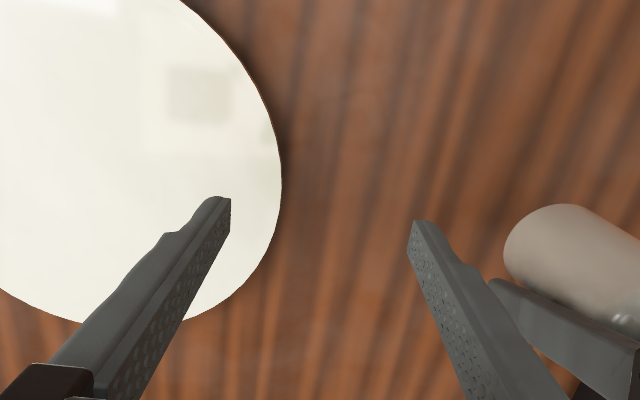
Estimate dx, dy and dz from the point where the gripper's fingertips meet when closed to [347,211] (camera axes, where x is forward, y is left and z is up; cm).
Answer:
(11.1, -2.0, 0.3)

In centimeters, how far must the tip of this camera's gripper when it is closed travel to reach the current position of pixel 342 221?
11.6

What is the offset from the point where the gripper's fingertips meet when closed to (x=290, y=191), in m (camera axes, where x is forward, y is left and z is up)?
(0.106, 0.022, 0.018)

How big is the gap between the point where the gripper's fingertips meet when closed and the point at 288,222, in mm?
118

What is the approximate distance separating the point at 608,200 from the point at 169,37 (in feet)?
1.053

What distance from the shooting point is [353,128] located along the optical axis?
0.256 m

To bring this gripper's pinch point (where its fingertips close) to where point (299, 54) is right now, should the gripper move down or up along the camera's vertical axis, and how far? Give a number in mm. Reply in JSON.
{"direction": "up", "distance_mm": 105}

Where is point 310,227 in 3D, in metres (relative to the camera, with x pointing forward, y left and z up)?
(0.285, 0.007, -0.021)

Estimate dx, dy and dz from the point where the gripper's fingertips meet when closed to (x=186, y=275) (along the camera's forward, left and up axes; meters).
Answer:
(-0.056, 0.041, -0.011)

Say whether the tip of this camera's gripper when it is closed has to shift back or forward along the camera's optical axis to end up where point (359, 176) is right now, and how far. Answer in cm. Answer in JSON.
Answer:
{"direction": "forward", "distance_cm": 10.1}

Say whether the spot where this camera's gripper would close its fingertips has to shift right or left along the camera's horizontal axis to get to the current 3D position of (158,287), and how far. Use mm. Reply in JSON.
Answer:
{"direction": "left", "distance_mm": 44}

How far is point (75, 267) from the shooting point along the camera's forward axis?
27.8 cm

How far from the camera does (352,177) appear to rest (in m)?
0.269

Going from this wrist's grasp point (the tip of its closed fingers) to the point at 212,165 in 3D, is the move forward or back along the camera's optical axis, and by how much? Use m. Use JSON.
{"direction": "forward", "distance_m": 0.079}

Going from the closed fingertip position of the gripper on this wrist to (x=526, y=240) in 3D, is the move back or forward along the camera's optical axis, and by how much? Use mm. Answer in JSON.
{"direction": "forward", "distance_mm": 26}

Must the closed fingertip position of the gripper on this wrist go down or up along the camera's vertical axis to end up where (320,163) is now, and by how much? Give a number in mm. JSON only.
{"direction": "up", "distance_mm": 38}

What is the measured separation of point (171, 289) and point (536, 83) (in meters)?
0.253

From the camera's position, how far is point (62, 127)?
23.8cm

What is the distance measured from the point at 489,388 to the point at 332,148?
0.638ft

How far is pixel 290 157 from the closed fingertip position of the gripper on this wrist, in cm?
10.7
